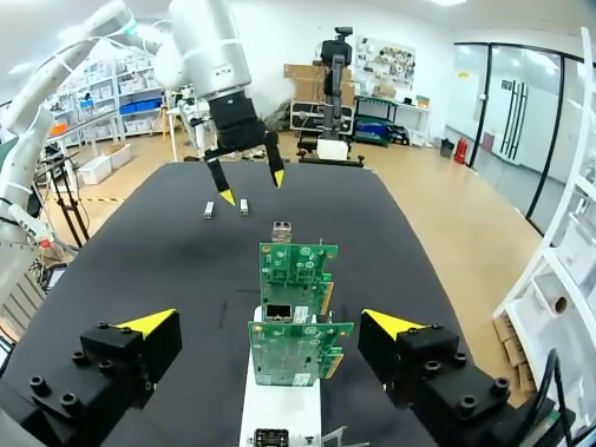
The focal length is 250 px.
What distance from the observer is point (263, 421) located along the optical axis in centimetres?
18.9

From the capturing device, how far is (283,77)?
368.7cm

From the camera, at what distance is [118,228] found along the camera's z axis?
1.401ft

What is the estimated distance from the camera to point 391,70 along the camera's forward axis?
11.870ft

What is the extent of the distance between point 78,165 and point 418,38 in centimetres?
616.5

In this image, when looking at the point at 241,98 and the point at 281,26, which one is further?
the point at 281,26

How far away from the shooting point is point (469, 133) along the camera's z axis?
11.881 feet

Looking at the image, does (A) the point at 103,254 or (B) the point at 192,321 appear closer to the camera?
(B) the point at 192,321

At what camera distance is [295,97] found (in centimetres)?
326.7

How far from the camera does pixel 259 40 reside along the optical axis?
3.325 metres

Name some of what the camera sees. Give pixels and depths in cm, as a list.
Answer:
- white holder (277,418): 19.3 cm
- cards (293,352): 16.2 cm

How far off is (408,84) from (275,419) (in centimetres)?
496.3

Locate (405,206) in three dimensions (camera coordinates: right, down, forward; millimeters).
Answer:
(988, -152, 2141)

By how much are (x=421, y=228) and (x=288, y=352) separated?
1.990 meters

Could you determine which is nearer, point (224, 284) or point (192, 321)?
point (192, 321)

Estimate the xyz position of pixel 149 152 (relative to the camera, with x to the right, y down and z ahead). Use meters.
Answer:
(-2.172, -1.063, 3.101)

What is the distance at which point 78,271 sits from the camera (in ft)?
1.025

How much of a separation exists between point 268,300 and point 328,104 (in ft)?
7.948
